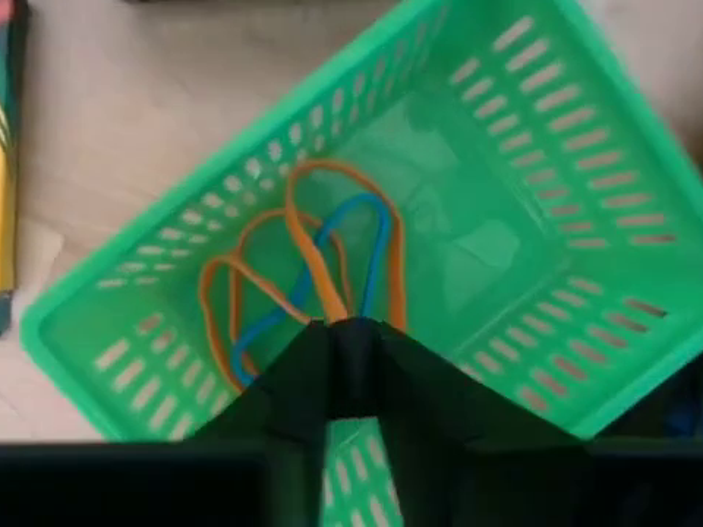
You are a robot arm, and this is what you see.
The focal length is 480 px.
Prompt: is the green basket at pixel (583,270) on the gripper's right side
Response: yep

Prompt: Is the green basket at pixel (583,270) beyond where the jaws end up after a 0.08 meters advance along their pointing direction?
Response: nope

